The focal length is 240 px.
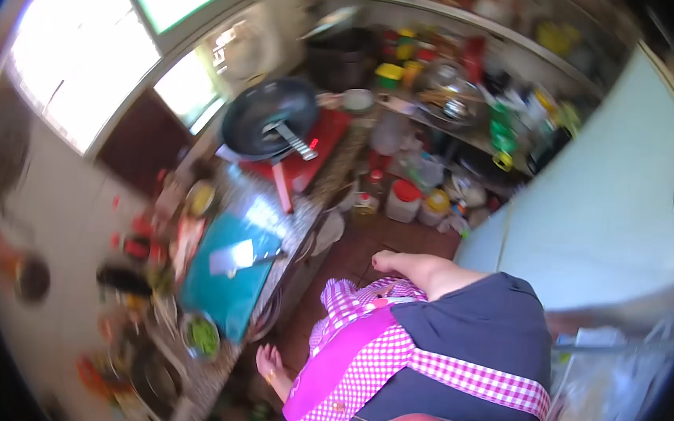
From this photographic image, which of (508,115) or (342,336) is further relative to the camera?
(508,115)

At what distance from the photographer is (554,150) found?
1.819ft

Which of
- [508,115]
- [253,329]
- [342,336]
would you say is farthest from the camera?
[508,115]

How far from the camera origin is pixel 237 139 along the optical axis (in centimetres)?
79.7

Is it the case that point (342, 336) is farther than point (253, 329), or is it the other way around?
point (253, 329)

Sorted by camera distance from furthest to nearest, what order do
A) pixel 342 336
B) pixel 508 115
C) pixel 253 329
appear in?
pixel 508 115 > pixel 253 329 > pixel 342 336

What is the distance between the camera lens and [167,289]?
2.318ft

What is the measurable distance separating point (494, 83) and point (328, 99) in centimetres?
82.5

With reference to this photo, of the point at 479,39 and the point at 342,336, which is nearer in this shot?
the point at 342,336

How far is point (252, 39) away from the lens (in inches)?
30.90

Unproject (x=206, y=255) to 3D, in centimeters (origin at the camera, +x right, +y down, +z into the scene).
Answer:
(-46.8, 16.5, 75.8)

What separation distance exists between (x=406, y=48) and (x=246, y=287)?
3.857 feet

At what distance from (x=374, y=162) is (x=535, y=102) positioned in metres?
0.942

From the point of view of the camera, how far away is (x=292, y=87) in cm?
74.2

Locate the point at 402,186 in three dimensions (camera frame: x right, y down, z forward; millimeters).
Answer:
(353, -130, 1267)

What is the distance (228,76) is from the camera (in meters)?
0.826

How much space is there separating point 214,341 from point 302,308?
0.725 meters

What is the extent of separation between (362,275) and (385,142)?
0.821m

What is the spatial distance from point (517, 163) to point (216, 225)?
115.2cm

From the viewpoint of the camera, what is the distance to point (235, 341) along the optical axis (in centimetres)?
63.4

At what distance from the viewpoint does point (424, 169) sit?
45.93 inches

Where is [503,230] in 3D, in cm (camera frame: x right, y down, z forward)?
(64.9, 8.3, 77.4)

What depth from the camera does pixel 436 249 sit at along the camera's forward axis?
1.379 m
